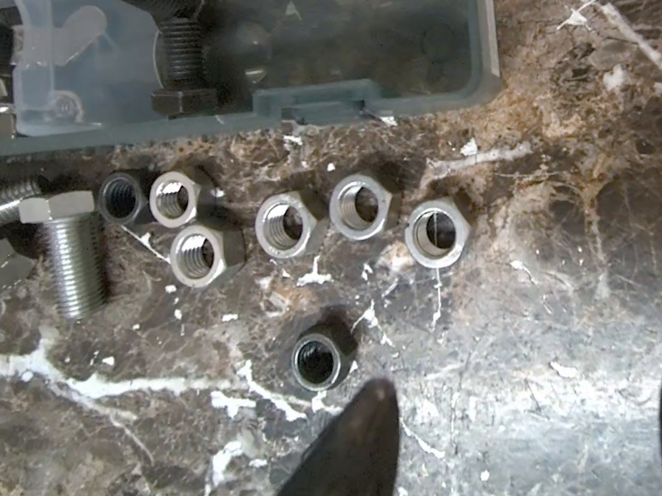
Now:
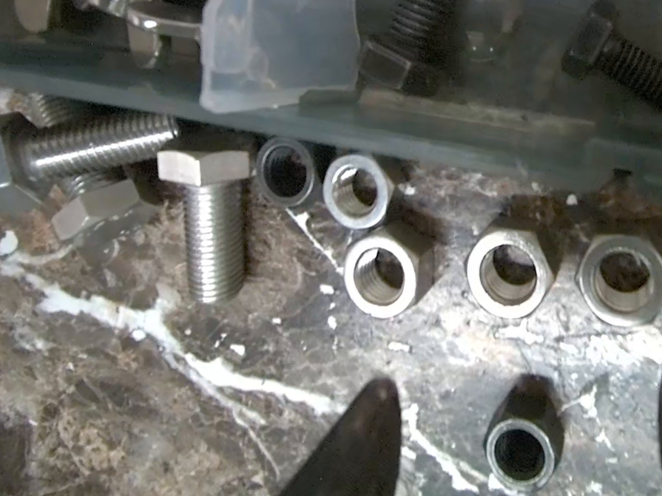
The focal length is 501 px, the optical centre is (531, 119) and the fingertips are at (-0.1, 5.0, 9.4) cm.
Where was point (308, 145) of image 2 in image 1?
[134, 174]
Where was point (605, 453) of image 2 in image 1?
[389, 351]
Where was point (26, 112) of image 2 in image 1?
out of view
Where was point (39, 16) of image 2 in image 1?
out of view
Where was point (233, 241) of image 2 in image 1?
[90, 265]
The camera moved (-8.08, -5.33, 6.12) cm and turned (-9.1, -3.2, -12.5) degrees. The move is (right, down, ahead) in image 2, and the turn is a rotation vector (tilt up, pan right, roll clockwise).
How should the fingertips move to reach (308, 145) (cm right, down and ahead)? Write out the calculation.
Match in image 1: (134, 174)
Lens distortion: small
With the camera's turn undone = (134, 174) rotated by (9.1, 3.2, 12.5) degrees = (181, 13)
Shift in y = 13 - 145 = -132 px
Pixels from centre = 13 - 119 = -106 px
Depth = (focal length * move down - pixels from centre * move ahead) / shift = (501 * (-5.33) - (-106) * 6.12) / (-132) = (-2670.33 - (-648.72)) / (-132) = -2021.61 / (-132) = 15.3 cm
Right of the camera = (x - centre x) * depth / focal length = (308 - 531) * 15.3 / 501 = -6.8 cm
Down from the camera = (y - centre y) * depth / focal length = (145 - 119) * 15.3 / 501 = 0.8 cm
From the fingertips = (right, down, depth) - fingertips = (-6.8, 0.8, 15.3) - (-0.1, 5.0, 9.4) = (-6.7, -4.2, 5.9) cm
Between the fingers? no
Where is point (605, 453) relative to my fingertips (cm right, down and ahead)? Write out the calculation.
Match in image 1: (389, 351)
Lens distortion: small
With the camera's turn undone = (389, 351) rotated by (9.1, 3.2, 12.5) degrees = (390, 228)
Shift in y = 228 - 453 = -225 px
Pixels from centre = 228 - 119 = 109 px
Depth = (focal length * move down - pixels from centre * move ahead) / shift = (501 * (-5.33) - 109 * 6.12) / (-225) = (-2670.33 - 667.08) / (-225) = -3337.41 / (-225) = 14.8 cm
Right of the camera: about 2.2 cm
Down from the camera: about 9.3 cm
From the fingertips = (right, down, depth) - fingertips = (2.2, 9.3, 14.8) - (-0.1, 5.0, 9.4) = (2.3, 4.3, 5.4) cm
Between the fingers? no
